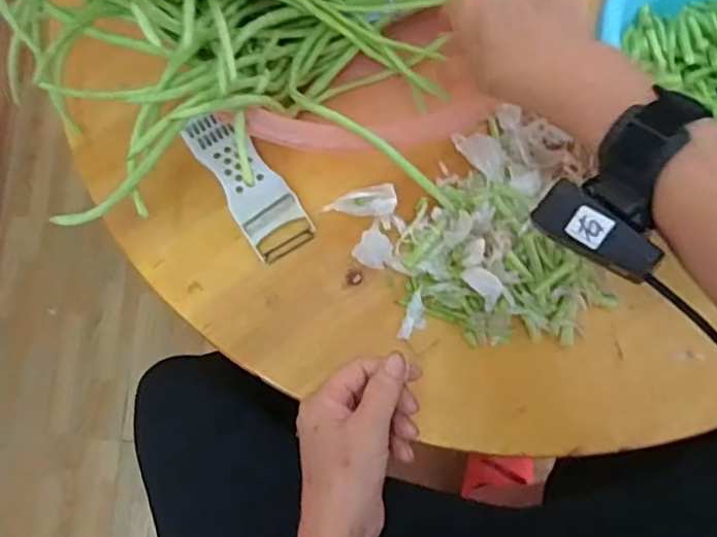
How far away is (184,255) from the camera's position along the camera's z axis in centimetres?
53.2

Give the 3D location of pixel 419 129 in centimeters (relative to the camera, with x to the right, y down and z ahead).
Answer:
(5.4, -12.5, 57.1)

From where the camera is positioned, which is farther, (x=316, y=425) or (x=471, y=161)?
(x=471, y=161)

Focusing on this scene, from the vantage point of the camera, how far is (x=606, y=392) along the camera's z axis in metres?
0.531

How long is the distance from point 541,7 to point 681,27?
0.749ft

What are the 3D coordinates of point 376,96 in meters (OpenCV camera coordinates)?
(0.015, -0.158, 0.575)

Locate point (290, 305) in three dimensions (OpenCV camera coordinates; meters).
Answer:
(-0.058, 0.032, 0.527)

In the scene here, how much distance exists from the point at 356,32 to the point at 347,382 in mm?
297

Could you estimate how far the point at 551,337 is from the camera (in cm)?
53.1

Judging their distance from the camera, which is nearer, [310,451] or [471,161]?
[310,451]

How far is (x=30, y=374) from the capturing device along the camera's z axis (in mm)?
964

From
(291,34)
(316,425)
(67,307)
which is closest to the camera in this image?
(316,425)

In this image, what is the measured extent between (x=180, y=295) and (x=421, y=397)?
21.9 centimetres

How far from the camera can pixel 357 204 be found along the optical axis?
54.8cm

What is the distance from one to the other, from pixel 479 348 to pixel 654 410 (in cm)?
14.6

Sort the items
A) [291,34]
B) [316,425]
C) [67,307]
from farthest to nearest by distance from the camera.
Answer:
1. [67,307]
2. [291,34]
3. [316,425]

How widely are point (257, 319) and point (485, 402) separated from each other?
0.200 meters

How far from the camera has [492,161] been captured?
553mm

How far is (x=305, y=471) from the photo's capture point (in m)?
0.372

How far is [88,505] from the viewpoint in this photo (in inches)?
36.25

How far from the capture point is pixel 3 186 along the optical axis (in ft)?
3.248

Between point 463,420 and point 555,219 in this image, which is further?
point 463,420

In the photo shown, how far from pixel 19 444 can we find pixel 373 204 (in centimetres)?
74.3
